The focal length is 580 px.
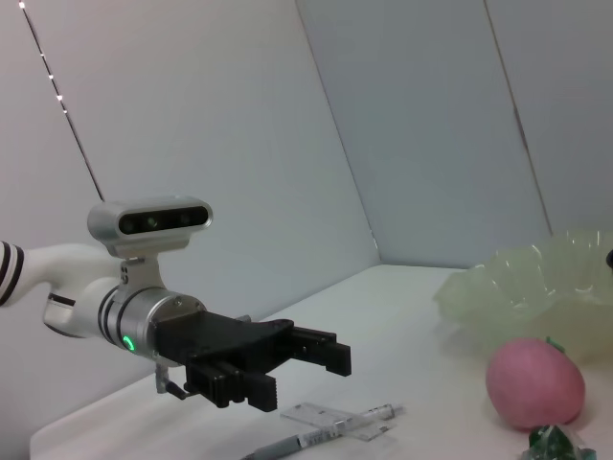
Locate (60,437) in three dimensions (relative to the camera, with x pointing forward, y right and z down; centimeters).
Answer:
(73.0, -31.4, 25.7)

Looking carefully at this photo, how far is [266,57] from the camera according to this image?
93.4 cm

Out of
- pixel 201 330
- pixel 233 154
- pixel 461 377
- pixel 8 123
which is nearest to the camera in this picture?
pixel 201 330

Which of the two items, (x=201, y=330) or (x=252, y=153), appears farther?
(x=252, y=153)

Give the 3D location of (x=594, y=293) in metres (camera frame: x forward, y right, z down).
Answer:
(0.565, 0.271, 0.060)

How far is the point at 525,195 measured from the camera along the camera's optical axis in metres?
0.68

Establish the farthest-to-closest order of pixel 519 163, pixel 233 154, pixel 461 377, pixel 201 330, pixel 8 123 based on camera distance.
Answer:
pixel 233 154 → pixel 8 123 → pixel 519 163 → pixel 461 377 → pixel 201 330

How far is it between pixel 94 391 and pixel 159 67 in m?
0.48

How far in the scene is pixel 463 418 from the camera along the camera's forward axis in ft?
1.50

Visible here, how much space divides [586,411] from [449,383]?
0.13 m

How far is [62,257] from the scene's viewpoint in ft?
1.64

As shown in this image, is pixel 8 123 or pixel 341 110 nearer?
pixel 8 123

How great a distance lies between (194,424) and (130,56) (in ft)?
1.75

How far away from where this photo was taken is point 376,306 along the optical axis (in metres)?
0.81

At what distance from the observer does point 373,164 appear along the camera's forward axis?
0.93m

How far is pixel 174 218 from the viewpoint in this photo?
17.95 inches

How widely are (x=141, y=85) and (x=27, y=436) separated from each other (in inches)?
20.25

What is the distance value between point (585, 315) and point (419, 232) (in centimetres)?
44.1

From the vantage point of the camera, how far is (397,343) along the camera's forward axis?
0.65 m

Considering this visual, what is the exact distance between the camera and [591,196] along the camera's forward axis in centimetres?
60.7

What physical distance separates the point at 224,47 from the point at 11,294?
1.812 feet

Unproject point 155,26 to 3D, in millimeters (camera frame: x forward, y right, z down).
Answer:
(864, -232, -303)

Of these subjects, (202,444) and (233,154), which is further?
(233,154)
